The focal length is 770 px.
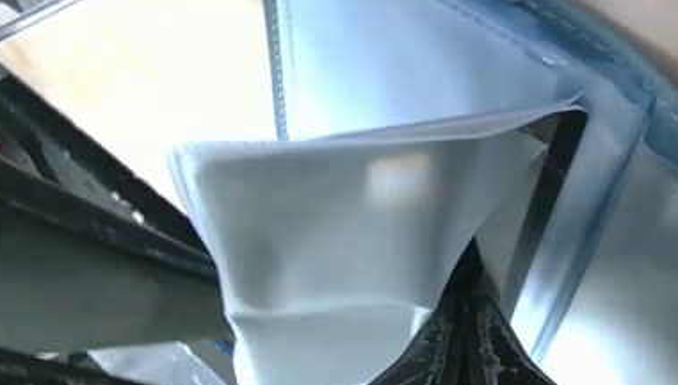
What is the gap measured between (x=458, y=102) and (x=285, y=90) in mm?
60

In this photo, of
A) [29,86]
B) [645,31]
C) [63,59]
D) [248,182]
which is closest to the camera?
[645,31]

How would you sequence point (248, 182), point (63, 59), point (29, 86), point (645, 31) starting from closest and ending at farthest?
point (645, 31), point (248, 182), point (63, 59), point (29, 86)

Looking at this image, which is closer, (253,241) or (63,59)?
(253,241)

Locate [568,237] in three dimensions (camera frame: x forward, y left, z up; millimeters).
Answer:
(116, -36, -7)

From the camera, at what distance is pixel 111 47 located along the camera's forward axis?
0.888 ft

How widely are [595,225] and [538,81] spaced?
23 millimetres

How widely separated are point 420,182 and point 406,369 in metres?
0.028

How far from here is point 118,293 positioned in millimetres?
134

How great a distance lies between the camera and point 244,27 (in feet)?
0.614

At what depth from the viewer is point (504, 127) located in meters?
0.103

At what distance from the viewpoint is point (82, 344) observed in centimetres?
14.3

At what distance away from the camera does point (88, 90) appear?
0.327m

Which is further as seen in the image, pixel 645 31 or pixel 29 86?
pixel 29 86

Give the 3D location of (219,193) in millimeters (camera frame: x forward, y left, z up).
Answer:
(118, 17, 0)

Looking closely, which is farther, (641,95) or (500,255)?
(500,255)

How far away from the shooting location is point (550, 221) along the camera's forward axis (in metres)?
0.117

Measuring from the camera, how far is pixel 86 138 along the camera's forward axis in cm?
40.5

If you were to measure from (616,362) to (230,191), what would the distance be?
6.8 centimetres

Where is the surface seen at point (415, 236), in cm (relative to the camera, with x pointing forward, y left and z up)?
(12.1, -1.2, -0.7)

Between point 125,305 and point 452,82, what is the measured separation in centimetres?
6.5

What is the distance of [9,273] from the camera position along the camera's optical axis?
12.9 centimetres
